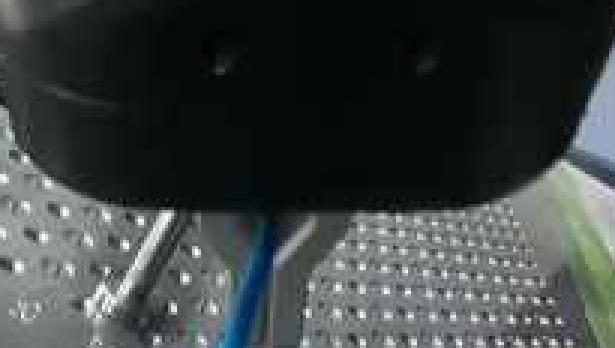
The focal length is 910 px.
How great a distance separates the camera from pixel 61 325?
209mm

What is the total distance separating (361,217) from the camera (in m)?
0.394

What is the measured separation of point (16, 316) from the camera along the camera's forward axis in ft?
0.663

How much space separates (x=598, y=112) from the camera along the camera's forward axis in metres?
0.996

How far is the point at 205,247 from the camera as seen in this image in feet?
0.941

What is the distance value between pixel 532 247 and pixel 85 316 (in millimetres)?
331

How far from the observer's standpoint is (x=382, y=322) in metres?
0.311

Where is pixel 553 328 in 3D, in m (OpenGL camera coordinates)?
(0.105, -0.067, -0.401)

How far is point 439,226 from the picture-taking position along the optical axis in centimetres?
44.6

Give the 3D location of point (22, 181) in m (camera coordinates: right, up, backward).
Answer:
(-0.083, -0.002, -0.261)

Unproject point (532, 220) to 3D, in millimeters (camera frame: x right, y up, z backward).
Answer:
(131, -28, -555)

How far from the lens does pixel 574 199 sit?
67.6 cm

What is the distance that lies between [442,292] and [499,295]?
4.3cm

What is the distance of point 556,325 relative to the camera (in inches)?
15.96

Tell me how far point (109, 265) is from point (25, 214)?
0.093 feet
